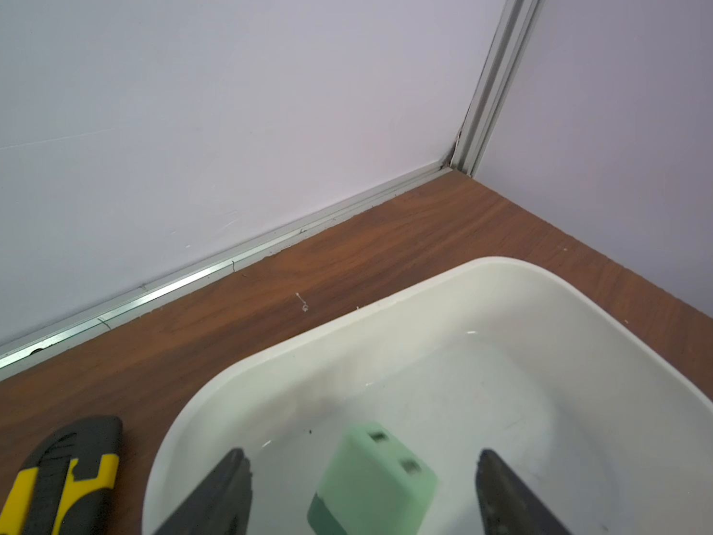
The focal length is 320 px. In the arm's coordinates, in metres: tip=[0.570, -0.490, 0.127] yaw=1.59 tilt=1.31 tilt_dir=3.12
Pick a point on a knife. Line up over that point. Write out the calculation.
Knife: pixel (59, 477)
Where the gripper would land: (334, 534)
Offset right in the image ≈ -0.126 m
Offset up in the image ≈ 0.013 m
Image right, in the arm's axes = (cos(yaw), sin(yaw)) = (cos(1.59), sin(1.59)) = (-0.019, 1.000)
Image up, in the arm's axes = (-sin(yaw), cos(yaw)) = (-1.000, -0.019)
Move = offset right · image right + offset up · image up = -0.126 · (-0.019, 1.000) + 0.013 · (-1.000, -0.019) = (-0.011, -0.126) m
Goal = tip + move = (0.570, -0.490) + (-0.011, -0.126) = (0.559, -0.616) m
Length of the move = √((-0.011)² + (-0.126)²) = 0.126 m
Lined up before moving (within 0.02 m)? 0.126 ≥ 0.02, so no
